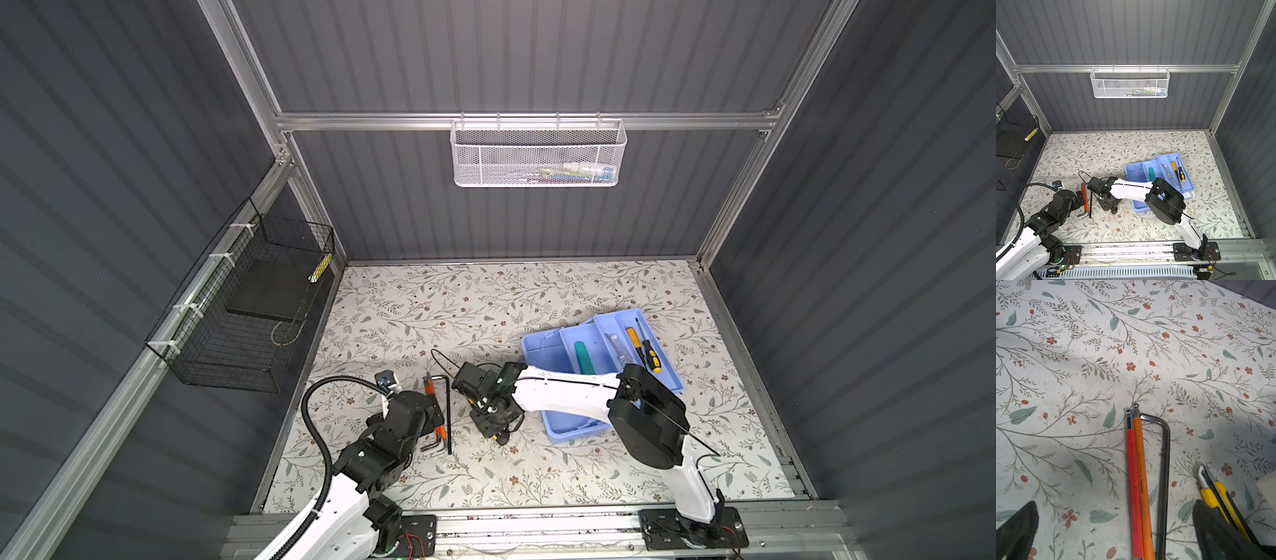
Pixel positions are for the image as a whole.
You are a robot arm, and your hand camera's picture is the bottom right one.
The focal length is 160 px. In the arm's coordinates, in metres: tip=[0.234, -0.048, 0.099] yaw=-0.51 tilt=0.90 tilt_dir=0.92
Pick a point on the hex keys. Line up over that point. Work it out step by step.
Hex keys: pixel (1141, 474)
Where the gripper would land: (1099, 504)
Gap right in the image ≈ 0.047 m
Gap up in the image ≈ 0.030 m
Image right, in the arm's axes = (cos(yaw), sin(yaw)) = (cos(-0.51), sin(-0.51)) = (0.873, -0.488)
Image up, in the arm's axes = (-sin(yaw), cos(yaw)) = (0.488, 0.873)
Move = gap right × image right + gap up × image up = 0.047 × (0.873, -0.488) + 0.030 × (0.488, 0.873) = (0.056, 0.003) m
New position = tip + move = (0.234, -0.048) + (0.056, 0.003) = (0.290, -0.045) m
Distance to move = √(0.056² + 0.003²) = 0.056 m
Lined up already (within 0.02 m)? 0.056 ≥ 0.02, so no
